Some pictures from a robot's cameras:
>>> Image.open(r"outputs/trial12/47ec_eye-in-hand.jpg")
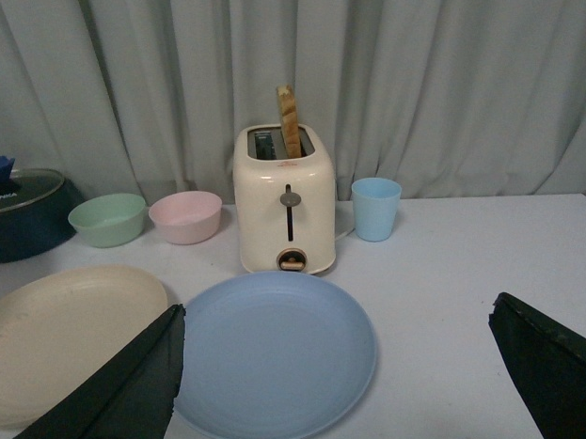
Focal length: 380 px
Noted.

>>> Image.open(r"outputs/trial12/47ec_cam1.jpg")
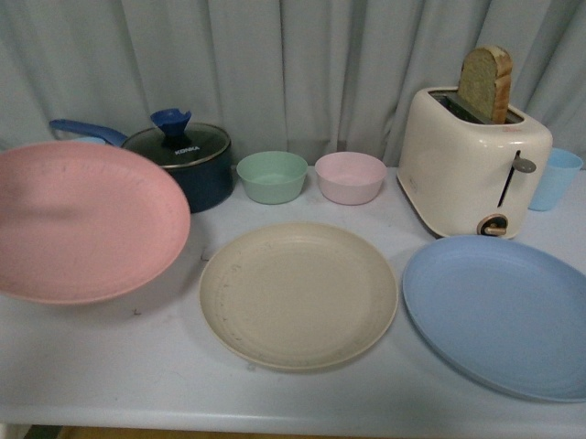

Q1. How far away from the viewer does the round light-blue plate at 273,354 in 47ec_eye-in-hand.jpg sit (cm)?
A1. ~40.5 centimetres.

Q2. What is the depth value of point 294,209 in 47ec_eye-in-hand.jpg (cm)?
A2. ~45.9 centimetres.

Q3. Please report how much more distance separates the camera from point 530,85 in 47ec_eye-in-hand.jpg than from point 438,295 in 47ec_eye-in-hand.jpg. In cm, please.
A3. ~10.6 centimetres.

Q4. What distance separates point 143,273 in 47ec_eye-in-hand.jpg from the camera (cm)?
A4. ~47.9 centimetres.

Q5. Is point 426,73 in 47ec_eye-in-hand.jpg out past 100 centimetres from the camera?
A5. No.

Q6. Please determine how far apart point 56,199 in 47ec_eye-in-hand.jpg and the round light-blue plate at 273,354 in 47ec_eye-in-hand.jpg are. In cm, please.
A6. ~44.3 centimetres.

